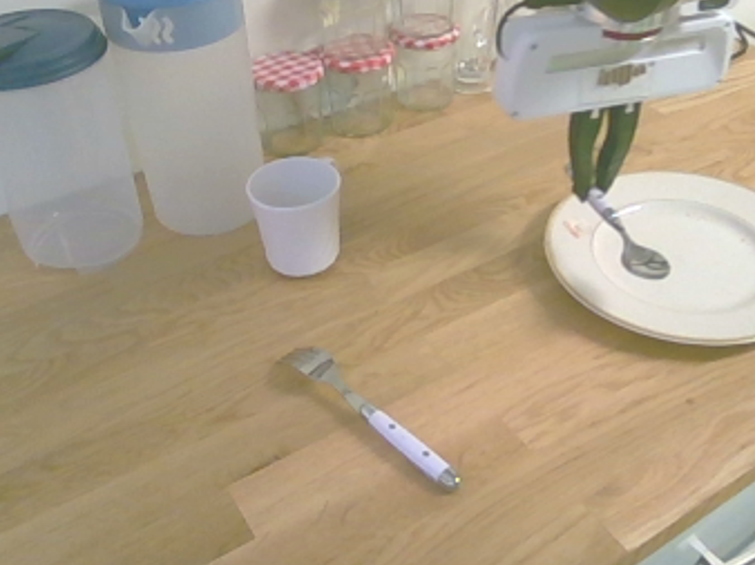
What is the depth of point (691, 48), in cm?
70.8
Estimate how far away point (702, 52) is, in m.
0.71
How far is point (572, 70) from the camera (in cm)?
68.0
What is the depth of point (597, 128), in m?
0.73
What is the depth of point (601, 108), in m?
0.72
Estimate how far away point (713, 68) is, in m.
0.72
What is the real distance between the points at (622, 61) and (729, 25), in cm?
9.0
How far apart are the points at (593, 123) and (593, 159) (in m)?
0.04
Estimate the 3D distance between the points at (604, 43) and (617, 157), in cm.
11.9
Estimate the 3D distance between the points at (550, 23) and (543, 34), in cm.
1.2
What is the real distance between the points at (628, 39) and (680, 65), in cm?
7.1
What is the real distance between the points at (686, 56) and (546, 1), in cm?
13.6
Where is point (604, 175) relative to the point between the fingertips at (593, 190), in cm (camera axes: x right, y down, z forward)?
0.7, -1.3, -1.6
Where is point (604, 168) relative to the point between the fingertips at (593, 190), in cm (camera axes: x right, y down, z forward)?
0.7, -1.9, -1.8
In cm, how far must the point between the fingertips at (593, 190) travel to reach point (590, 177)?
2.8
